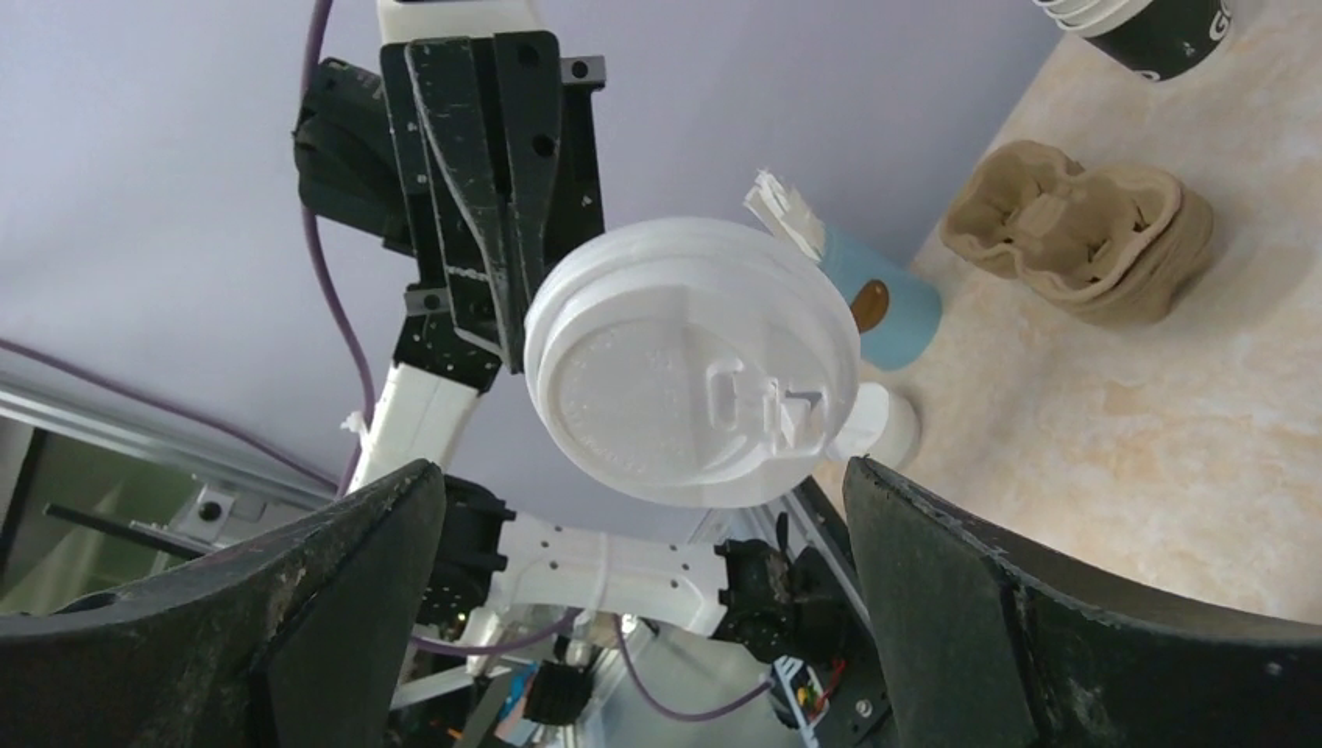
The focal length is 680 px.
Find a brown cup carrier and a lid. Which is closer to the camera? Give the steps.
Brown cup carrier: at (1099, 232), depth: about 51.3 cm
Lid: at (691, 354), depth: about 15.7 cm
Compare the depths: 15.7 < 51.3
Closer: lid
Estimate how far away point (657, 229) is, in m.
0.15
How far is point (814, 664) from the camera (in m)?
0.63
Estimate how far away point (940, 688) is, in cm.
10.0
